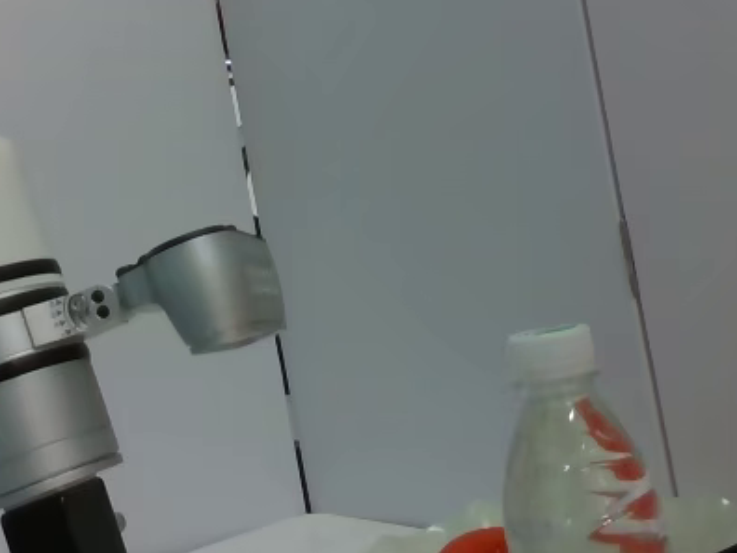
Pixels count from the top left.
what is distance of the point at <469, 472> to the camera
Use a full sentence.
The estimated depth of the point at <469, 472> from the camera is 82.8 cm.
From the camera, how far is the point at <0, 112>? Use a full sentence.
The depth of the point at <0, 112> is 88.6 cm.
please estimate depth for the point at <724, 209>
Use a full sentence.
The z-distance from the camera to the point at <724, 209> is 62.5 cm.
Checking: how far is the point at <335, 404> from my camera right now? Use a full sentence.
The estimated depth of the point at <335, 404> from the camera is 95.0 cm.
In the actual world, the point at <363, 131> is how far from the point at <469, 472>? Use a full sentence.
A string stretched from the point at <363, 131> to the point at <469, 472> would measure 26.7 cm.
